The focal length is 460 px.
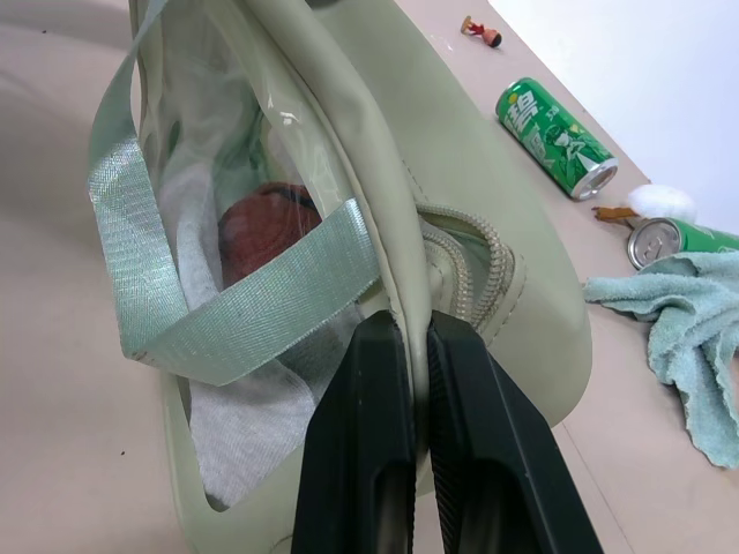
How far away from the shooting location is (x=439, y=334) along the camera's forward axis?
0.082m

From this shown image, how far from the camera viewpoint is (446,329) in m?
0.084

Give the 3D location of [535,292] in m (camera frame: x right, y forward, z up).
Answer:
(0.041, 0.110, -0.004)

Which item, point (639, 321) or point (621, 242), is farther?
point (621, 242)

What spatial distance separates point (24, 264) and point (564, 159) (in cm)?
45.4

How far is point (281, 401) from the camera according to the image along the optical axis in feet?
0.452

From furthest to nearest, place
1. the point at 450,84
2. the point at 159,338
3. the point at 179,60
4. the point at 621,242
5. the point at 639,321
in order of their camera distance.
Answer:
the point at 621,242 → the point at 639,321 → the point at 179,60 → the point at 450,84 → the point at 159,338

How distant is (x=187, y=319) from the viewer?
0.107 m

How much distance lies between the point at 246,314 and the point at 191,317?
14 mm

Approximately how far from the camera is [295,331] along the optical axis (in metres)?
0.106

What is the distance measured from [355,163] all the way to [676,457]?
13.29 inches

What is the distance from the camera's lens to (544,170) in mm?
494

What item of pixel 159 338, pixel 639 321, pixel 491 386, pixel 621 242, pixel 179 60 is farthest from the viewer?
pixel 621 242

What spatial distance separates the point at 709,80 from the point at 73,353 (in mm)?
695

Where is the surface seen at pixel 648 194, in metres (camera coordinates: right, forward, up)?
(0.299, 0.482, 0.086)

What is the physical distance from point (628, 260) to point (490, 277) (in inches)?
16.22

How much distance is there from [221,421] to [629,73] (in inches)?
27.67

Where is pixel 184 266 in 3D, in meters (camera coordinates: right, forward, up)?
(-0.062, 0.156, 0.003)

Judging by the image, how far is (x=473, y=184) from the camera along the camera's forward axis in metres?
0.122

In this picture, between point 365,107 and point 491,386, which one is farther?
point 365,107

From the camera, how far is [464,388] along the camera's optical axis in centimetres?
6.9

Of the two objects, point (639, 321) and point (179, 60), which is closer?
point (179, 60)

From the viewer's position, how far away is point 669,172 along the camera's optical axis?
583 millimetres
